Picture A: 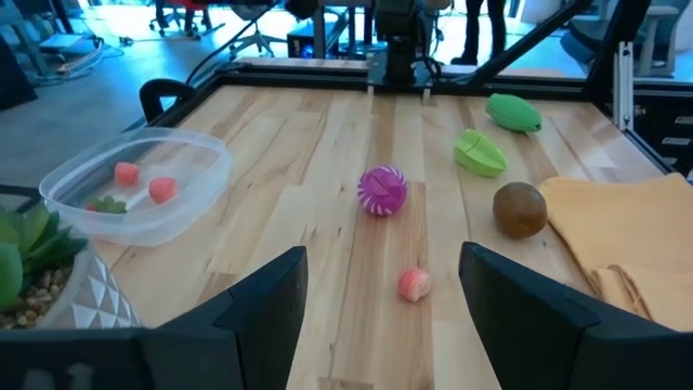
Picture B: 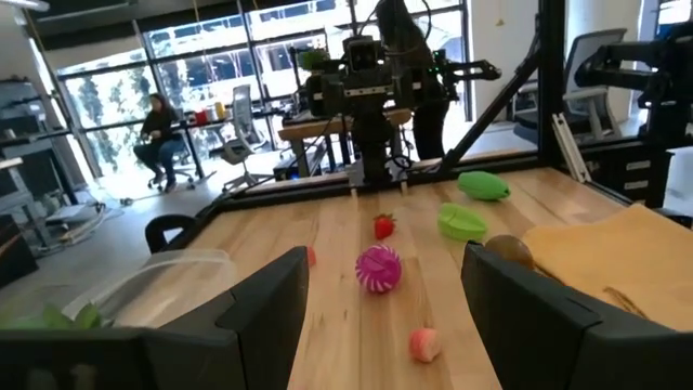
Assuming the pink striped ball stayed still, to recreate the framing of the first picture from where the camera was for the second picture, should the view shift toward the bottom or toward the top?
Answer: toward the bottom
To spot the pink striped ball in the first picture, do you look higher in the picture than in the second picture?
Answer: yes
